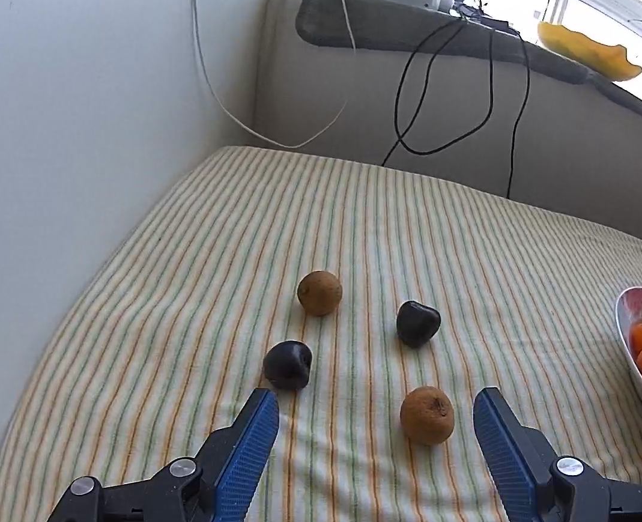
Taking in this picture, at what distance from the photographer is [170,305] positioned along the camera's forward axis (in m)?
0.21

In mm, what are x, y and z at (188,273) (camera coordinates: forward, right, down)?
(232, -88, 6)

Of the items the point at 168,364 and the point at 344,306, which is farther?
the point at 344,306

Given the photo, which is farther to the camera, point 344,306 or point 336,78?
point 336,78

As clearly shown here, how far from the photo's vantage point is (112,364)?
170mm

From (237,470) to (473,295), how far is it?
0.21m

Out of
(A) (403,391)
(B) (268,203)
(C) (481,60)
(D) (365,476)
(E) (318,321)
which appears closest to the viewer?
(D) (365,476)

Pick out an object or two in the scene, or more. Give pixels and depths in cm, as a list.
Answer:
- dark plum [287, 364]: 16.5 cm
- brown fruit [427, 414]: 14.4 cm
- dark fruit [418, 323]: 19.5 cm
- striped cloth [384, 235]: 28.8 cm

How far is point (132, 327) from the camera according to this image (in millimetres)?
191

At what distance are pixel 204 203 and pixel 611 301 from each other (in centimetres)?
36.6

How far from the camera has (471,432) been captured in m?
0.16

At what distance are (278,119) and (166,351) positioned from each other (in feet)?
1.34

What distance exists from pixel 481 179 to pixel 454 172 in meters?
0.04

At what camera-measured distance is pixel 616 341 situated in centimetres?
21.2

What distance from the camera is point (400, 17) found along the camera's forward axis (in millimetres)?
401

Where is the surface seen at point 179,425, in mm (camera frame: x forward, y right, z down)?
(148, -67, 72)

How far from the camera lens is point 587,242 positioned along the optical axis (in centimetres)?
33.1

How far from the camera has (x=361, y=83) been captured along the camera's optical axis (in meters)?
0.45
